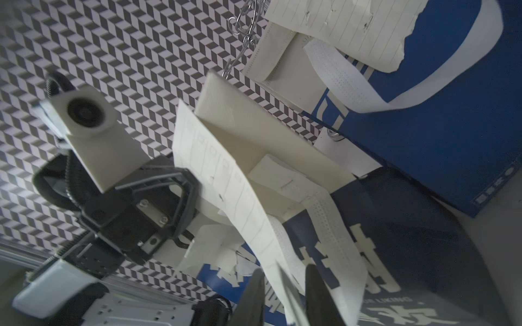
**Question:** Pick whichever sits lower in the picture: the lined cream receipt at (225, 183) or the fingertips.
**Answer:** The fingertips.

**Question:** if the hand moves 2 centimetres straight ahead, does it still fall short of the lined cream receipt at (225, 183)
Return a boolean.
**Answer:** True

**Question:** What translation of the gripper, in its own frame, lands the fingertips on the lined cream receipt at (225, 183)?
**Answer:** Left 3.3 centimetres; up 2.9 centimetres; forward 3.5 centimetres.

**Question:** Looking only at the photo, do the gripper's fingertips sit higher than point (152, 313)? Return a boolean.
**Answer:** True.

